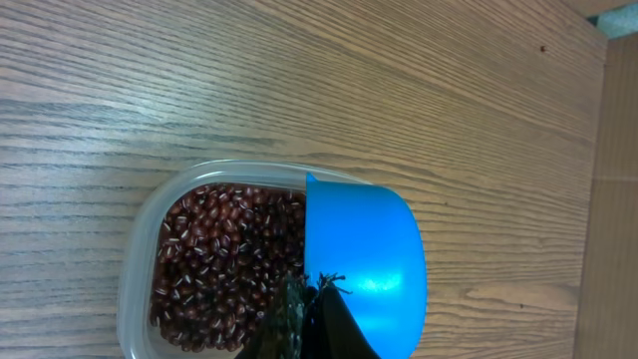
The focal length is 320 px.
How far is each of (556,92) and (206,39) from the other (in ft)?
1.44

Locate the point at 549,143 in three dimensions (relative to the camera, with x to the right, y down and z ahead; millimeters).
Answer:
(303, -45, 415)

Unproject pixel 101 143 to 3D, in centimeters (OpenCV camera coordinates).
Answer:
(-12.8, -2.1, 19.0)

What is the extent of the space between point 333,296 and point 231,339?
124 millimetres

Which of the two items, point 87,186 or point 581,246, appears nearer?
point 87,186

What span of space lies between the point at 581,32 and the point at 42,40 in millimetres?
597

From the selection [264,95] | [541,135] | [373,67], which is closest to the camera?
[264,95]

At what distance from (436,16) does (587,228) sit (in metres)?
0.40

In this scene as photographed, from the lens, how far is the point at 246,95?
0.23 metres

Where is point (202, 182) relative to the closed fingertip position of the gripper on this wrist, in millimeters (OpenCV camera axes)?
(-53, -32, 57)

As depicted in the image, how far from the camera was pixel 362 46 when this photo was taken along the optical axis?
10.79 inches

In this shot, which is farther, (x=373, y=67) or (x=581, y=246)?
(x=581, y=246)

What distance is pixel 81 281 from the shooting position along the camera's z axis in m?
0.19

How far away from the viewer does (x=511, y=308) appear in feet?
1.28

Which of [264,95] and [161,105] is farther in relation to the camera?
[264,95]

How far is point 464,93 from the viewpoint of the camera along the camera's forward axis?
1.102 ft

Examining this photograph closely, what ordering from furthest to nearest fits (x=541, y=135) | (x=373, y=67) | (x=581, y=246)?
(x=581, y=246)
(x=541, y=135)
(x=373, y=67)

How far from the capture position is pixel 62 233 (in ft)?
0.60

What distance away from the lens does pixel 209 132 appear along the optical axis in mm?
219

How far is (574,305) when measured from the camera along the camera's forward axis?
46.1cm

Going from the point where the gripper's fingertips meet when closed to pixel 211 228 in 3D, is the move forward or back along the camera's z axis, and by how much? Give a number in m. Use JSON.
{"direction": "forward", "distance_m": 0.078}

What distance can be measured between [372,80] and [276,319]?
0.25m

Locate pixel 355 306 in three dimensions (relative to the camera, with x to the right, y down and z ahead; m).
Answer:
(0.012, 0.041, 0.102)

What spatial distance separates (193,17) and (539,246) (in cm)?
46.2

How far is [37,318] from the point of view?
180mm

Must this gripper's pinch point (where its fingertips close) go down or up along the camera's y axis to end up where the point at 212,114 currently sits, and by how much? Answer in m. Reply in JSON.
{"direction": "up", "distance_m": 0.078}

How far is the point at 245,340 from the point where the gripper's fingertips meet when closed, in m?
0.11
